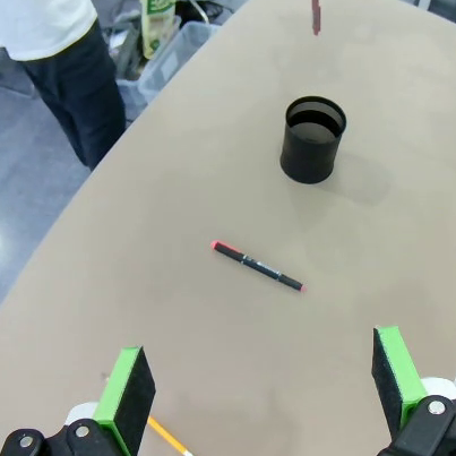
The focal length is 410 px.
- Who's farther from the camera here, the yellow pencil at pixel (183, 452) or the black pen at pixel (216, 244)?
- The more distant is the black pen.
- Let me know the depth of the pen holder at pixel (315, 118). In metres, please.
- Depth: 0.565m.
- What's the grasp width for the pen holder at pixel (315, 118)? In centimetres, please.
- Something like 7.4cm.
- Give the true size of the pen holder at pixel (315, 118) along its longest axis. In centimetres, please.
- Looks like 12.5cm.
